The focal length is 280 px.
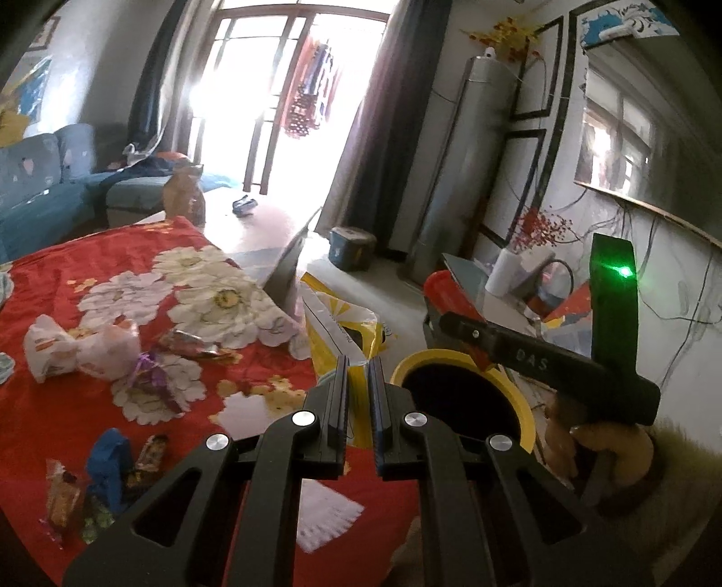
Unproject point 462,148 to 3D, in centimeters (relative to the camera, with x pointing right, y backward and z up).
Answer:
(66.3, -152.4, 95.7)

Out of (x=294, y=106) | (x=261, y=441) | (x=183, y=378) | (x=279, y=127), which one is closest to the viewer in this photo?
(x=261, y=441)

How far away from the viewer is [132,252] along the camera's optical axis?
395 millimetres

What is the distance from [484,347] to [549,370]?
0.051 metres

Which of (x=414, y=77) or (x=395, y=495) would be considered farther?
(x=414, y=77)

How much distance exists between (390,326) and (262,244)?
80.7 centimetres

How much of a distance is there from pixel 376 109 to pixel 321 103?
0.974m

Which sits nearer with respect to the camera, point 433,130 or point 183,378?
point 183,378

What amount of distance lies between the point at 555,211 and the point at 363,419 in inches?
54.25

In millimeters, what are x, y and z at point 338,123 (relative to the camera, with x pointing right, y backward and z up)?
(-211, -2381, 1724)

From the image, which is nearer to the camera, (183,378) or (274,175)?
(183,378)

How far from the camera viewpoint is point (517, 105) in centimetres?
139.7

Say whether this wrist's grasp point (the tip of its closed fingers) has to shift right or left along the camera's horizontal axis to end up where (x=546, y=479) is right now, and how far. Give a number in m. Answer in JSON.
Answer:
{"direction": "right", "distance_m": 0.046}

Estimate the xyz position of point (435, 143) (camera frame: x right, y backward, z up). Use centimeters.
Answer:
(55.8, -176.6, 112.0)

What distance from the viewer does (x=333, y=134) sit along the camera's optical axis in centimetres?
245.2

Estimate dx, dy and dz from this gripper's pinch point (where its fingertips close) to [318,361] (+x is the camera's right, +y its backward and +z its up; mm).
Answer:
(-22, -16, 0)

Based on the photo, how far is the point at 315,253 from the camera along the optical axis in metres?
2.041

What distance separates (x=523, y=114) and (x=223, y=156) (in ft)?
8.327

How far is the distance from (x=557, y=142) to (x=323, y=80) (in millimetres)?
2200

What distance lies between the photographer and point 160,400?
0.203 meters

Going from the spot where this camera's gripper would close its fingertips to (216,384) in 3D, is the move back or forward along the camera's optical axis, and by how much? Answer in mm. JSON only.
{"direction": "forward", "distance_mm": 112}

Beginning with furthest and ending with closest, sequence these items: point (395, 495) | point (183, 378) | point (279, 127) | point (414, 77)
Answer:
point (279, 127), point (414, 77), point (183, 378), point (395, 495)

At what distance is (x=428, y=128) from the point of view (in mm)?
1727

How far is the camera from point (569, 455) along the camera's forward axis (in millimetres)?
125

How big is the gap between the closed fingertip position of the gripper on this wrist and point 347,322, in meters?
0.033

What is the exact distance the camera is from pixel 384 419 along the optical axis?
7.8 centimetres

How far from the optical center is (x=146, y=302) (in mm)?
303
